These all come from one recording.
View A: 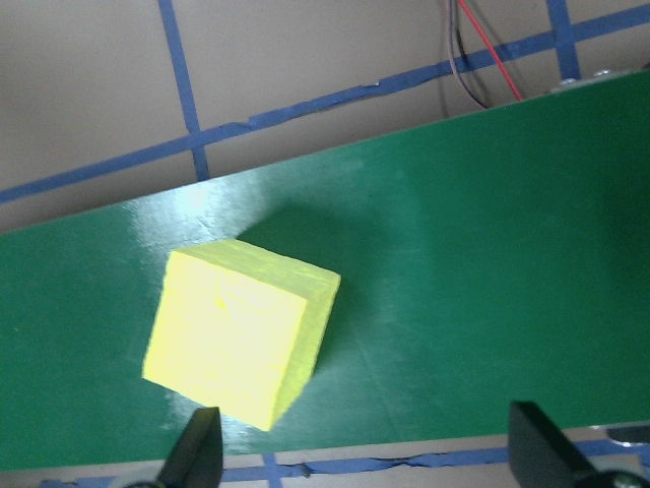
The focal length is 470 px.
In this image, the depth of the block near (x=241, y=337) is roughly 19 cm.
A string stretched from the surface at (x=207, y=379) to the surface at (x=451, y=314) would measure 12 cm.
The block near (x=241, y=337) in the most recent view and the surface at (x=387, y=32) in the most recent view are 21 cm apart.
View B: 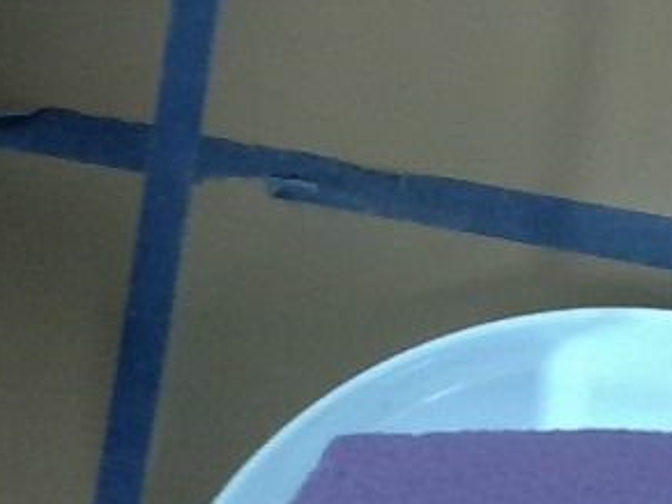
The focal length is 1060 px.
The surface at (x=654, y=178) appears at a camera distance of 21 cm.
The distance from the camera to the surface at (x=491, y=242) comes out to 22 cm.
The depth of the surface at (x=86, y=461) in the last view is 23 cm.
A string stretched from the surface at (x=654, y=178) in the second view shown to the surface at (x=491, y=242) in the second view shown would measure 4 cm.
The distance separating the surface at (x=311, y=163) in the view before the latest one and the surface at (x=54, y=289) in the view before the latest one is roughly 18 cm.
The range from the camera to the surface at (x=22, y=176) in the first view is 37 cm.
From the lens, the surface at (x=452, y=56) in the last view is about 22 cm away.
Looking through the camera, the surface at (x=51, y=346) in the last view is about 23 cm away.
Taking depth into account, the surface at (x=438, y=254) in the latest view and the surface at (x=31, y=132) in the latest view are 9 cm apart.
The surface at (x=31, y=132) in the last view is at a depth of 23 cm.
